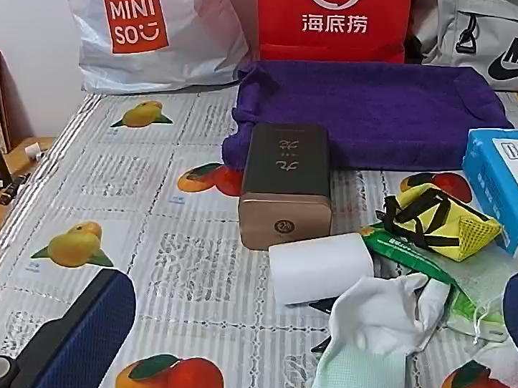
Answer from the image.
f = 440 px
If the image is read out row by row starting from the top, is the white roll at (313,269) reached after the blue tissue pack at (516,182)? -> Yes.
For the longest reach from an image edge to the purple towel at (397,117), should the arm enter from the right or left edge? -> Left.
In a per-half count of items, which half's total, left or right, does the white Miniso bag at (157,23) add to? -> Left.
